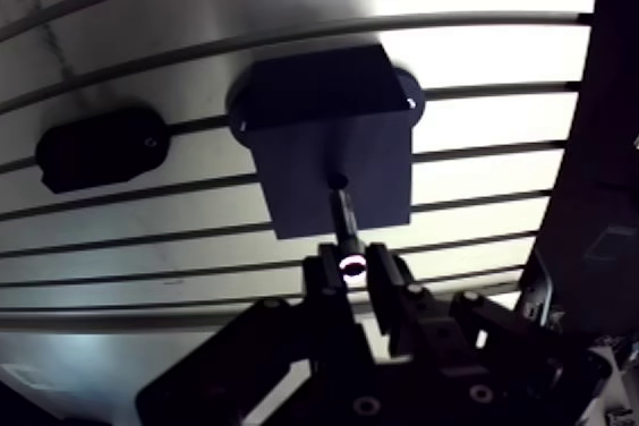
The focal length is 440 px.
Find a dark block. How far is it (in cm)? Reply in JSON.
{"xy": [318, 126], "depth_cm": 18.7}
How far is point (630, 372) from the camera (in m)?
2.725
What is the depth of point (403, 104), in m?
0.182
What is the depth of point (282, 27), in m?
0.227
